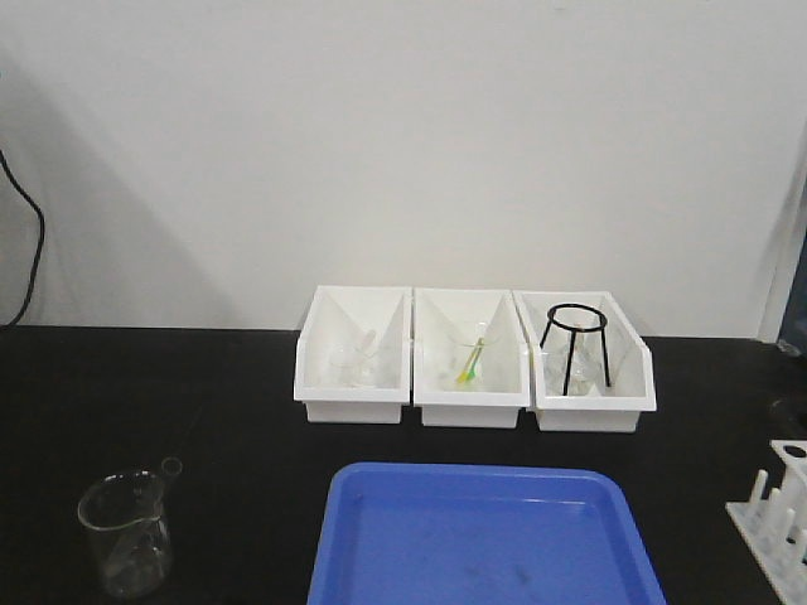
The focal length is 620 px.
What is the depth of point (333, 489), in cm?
71.1
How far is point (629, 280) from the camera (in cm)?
106.3
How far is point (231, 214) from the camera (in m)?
1.033
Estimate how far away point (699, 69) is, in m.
0.924
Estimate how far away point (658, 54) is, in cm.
91.8
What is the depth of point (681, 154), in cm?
97.2
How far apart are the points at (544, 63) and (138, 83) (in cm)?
62.0
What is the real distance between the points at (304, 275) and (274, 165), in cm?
19.3
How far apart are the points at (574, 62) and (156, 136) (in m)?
0.659
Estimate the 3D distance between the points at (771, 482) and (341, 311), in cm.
64.0
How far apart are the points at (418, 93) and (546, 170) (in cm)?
23.5
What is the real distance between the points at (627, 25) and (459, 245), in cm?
40.9
